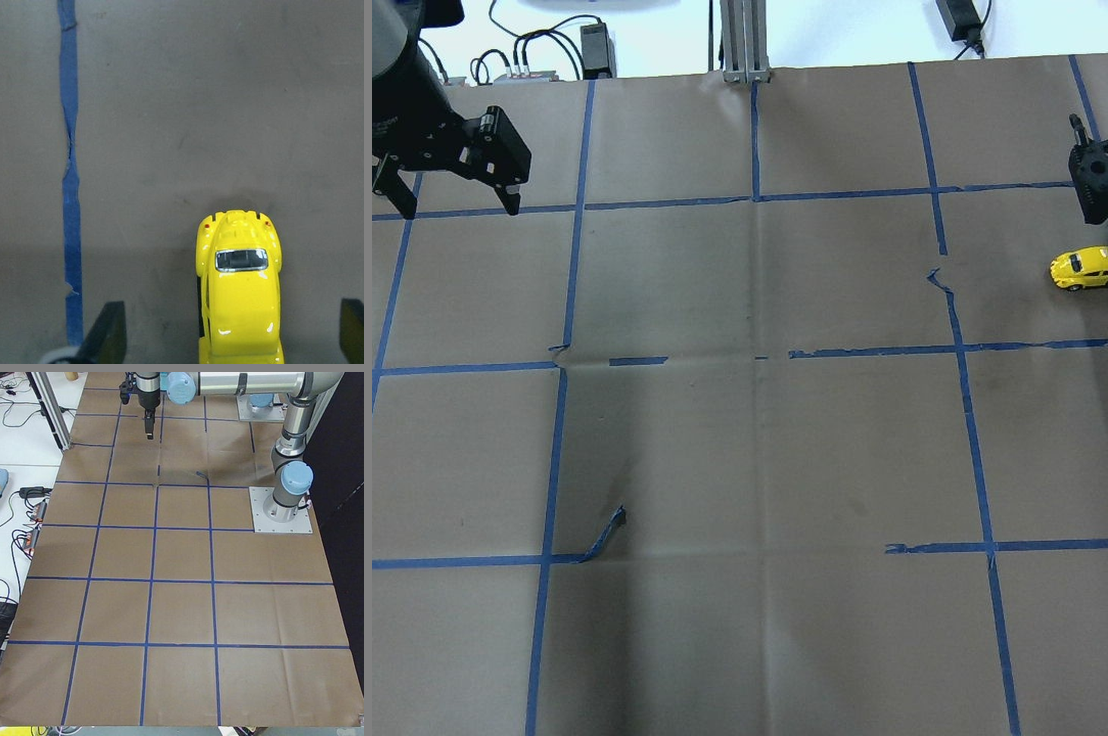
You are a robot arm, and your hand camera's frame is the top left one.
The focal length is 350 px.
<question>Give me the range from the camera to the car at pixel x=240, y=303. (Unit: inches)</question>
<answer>5.9in</answer>
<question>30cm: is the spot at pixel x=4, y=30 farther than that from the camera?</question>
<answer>no</answer>
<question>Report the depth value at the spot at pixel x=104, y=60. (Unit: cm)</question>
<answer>19.0cm</answer>
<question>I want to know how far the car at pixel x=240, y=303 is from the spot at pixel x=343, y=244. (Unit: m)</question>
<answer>0.080m</answer>
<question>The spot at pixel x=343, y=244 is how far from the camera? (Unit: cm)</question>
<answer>19.1cm</answer>
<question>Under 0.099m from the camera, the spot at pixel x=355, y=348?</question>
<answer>no</answer>
